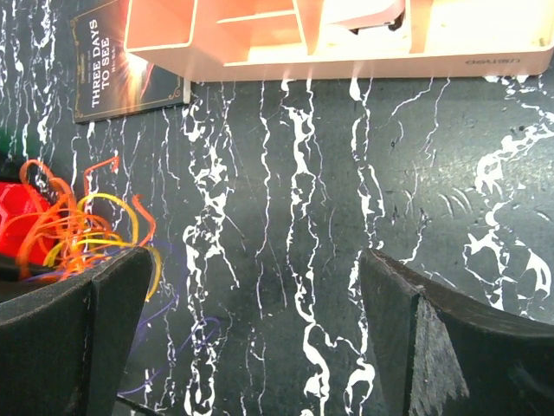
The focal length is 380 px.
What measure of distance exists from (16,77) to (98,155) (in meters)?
0.27

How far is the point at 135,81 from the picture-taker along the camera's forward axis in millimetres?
450

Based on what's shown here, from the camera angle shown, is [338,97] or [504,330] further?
[338,97]

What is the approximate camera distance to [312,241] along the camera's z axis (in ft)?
1.10

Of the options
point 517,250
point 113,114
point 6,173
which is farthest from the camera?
point 6,173

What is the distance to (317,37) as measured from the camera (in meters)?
0.30

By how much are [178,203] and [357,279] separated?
216 mm

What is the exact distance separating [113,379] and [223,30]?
29.6 centimetres

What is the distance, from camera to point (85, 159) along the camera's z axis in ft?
1.68

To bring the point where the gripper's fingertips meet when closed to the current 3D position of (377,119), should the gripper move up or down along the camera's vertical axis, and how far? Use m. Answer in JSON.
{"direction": "up", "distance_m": 0.092}

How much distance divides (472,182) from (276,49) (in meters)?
0.21

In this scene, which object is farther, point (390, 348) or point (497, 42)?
point (497, 42)

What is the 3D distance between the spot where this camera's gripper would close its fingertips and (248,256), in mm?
222

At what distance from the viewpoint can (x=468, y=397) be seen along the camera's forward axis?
0.228ft

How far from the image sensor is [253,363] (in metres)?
0.36

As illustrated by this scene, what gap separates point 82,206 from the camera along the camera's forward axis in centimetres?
51.0

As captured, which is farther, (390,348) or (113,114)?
(113,114)

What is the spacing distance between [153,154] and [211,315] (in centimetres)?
19.9

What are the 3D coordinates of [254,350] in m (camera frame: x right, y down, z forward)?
(-0.022, 0.138, 0.362)

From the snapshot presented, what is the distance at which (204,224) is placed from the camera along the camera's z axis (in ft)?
1.31

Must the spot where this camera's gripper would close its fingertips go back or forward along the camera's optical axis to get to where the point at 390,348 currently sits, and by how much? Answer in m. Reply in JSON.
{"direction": "back", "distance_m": 0.037}

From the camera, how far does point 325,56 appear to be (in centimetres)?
29.0

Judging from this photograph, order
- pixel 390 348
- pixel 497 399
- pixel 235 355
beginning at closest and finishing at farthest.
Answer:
pixel 497 399
pixel 390 348
pixel 235 355

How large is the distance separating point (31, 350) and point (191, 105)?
0.37 metres

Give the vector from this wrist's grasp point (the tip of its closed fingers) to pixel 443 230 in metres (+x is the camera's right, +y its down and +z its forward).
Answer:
(0.134, -0.003, 0.132)

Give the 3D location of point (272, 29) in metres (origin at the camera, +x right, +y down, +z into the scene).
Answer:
(-0.004, -0.149, 0.314)

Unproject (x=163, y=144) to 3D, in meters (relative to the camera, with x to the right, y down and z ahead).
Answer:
(-0.132, -0.074, 0.434)
